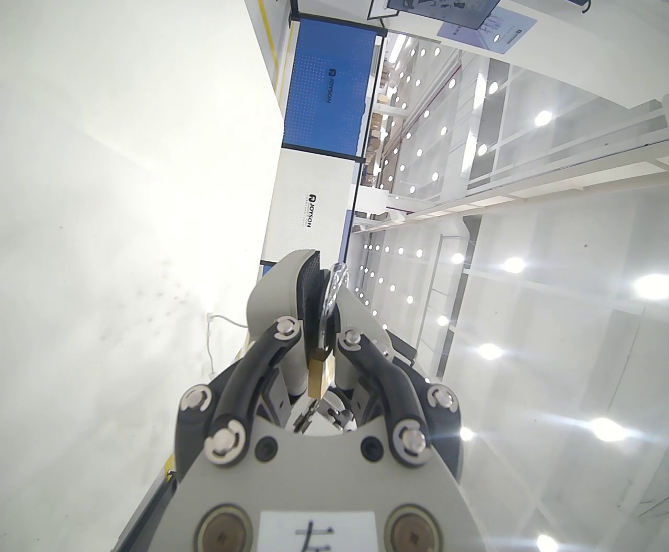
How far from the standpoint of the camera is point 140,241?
0.195 metres

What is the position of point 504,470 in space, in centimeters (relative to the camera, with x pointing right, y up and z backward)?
(453.4, -492.7, -590.7)

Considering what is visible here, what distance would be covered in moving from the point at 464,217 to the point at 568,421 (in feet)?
19.336

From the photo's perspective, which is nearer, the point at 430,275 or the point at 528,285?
the point at 528,285

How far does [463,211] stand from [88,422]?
30.328 ft

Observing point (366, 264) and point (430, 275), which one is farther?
point (366, 264)

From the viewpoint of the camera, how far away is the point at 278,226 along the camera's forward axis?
123.09 inches

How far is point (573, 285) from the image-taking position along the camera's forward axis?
514.9 centimetres

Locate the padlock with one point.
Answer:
(319, 376)

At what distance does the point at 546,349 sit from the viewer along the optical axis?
5.476 meters

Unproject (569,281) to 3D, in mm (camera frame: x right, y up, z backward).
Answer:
(5408, -121, -5233)

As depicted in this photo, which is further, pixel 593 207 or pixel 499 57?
pixel 593 207

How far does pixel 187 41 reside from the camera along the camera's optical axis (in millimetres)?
190

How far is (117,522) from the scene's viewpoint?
0.750 feet

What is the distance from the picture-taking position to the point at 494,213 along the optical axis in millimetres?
7141

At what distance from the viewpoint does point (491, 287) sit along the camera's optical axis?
6973 millimetres

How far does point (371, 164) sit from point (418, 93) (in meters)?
2.718

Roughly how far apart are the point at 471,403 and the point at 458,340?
1.838m
